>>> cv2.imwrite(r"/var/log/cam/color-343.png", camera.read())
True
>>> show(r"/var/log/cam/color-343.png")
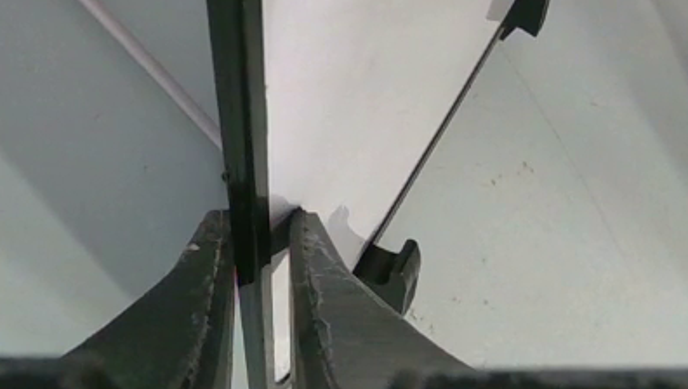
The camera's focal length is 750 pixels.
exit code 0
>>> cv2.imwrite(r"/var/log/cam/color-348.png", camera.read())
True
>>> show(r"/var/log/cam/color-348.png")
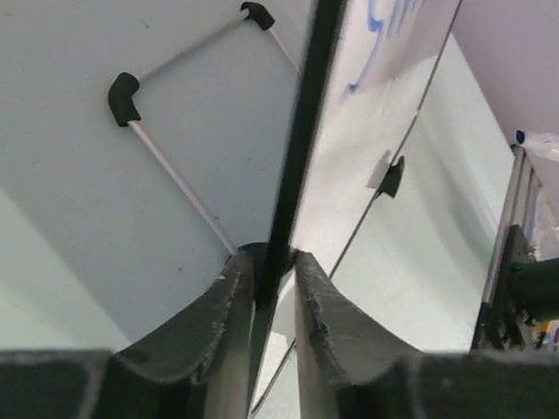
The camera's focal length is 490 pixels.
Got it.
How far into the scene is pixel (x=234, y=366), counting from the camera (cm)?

8.6cm.

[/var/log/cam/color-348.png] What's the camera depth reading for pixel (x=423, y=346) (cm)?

37.6cm.

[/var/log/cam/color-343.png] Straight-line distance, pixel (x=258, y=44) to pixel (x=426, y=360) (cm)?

4.9cm.

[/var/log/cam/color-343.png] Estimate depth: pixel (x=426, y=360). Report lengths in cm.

8.3cm.

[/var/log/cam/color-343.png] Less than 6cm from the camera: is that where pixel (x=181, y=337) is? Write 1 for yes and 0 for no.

0

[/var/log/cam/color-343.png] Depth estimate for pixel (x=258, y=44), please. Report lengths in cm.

10.5cm.

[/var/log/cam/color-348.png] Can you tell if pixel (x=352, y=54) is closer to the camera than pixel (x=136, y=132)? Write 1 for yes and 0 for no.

1

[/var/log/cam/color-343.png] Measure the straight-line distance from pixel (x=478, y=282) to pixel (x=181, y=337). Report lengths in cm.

23.6cm.

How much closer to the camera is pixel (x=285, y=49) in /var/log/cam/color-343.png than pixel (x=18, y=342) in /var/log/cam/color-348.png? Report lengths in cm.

5.6cm.

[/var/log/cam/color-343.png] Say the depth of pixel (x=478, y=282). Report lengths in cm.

30.7cm.

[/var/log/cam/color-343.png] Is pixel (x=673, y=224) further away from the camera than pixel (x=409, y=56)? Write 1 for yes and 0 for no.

1

